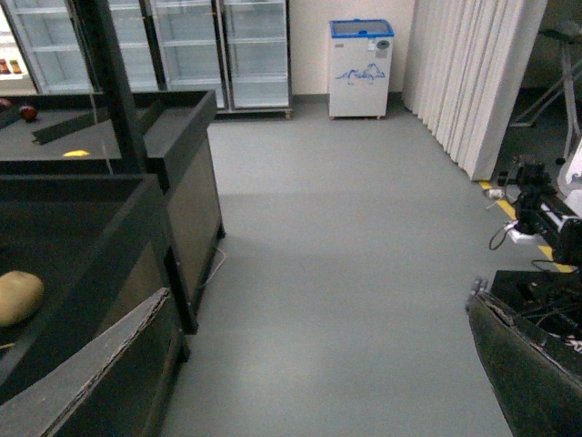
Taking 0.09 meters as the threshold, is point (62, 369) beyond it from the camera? No
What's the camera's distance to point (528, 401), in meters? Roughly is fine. 0.08 meters
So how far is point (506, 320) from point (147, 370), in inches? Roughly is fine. 3 inches
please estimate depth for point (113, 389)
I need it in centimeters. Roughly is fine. 7 centimeters
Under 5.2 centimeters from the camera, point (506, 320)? No
